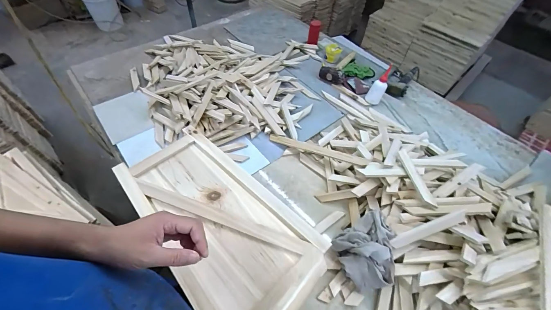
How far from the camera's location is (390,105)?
1052 mm

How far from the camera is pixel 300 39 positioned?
1.29 m

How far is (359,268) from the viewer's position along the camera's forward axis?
610mm

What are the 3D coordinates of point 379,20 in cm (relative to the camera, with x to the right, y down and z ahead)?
(78.7, -101.6, 186.8)

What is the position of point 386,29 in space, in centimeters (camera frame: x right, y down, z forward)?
(82.9, -93.9, 184.2)

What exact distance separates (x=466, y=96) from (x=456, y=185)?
1.87 metres

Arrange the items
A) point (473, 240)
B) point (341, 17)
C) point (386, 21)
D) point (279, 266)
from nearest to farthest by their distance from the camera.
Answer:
point (279, 266) → point (473, 240) → point (386, 21) → point (341, 17)

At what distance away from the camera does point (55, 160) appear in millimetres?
1436

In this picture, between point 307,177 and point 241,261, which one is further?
point 307,177

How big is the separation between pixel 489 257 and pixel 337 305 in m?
0.36

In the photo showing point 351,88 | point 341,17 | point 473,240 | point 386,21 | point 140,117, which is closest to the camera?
point 473,240

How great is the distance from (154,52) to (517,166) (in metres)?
1.64

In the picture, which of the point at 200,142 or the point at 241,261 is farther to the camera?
the point at 200,142

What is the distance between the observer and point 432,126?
3.316 feet

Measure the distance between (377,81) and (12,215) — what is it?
107.2cm

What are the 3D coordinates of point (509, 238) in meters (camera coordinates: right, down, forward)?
(0.597, 0.213, 0.632)

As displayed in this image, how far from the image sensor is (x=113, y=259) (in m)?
0.32

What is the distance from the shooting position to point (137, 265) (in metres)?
0.32

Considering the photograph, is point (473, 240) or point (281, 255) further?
point (473, 240)

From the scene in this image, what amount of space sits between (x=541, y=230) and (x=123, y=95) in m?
1.45

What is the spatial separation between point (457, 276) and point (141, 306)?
0.64 metres

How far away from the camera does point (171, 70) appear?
114.3 centimetres

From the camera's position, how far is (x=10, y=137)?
115.1cm
